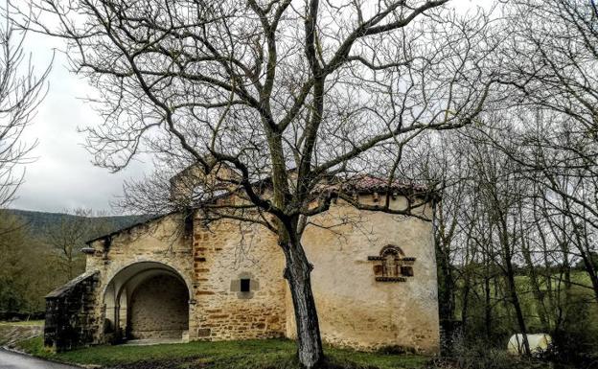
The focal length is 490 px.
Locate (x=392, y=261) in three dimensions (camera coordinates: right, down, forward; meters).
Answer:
(2.45, 2.01, 12.88)

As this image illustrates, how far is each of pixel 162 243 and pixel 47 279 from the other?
14642 mm

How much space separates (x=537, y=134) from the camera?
1081 centimetres

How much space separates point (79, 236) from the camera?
3095 cm

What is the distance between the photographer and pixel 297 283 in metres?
9.60

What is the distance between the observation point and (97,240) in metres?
16.4

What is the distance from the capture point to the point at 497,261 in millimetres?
17828

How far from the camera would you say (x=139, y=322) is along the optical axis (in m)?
19.6

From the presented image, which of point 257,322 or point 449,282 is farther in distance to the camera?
point 449,282

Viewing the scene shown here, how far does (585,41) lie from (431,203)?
7.38m

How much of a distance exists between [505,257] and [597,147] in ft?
21.0

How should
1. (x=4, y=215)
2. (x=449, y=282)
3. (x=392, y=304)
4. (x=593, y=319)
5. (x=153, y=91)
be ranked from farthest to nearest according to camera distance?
(x=4, y=215)
(x=449, y=282)
(x=593, y=319)
(x=392, y=304)
(x=153, y=91)

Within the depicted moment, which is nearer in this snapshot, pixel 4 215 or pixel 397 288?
pixel 397 288

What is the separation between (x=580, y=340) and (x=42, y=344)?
16599 millimetres

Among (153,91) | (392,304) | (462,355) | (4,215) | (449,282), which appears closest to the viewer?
(153,91)

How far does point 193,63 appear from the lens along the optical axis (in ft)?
29.7

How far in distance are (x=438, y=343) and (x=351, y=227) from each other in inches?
147

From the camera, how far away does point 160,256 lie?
16.5 m

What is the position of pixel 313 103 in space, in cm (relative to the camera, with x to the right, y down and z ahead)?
(27, -145, 884)

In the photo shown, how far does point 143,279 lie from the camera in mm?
19969

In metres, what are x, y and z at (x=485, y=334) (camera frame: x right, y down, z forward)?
(6.70, 5.37, 17.64)

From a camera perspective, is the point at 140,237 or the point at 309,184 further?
the point at 140,237

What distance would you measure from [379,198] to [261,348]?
504 cm
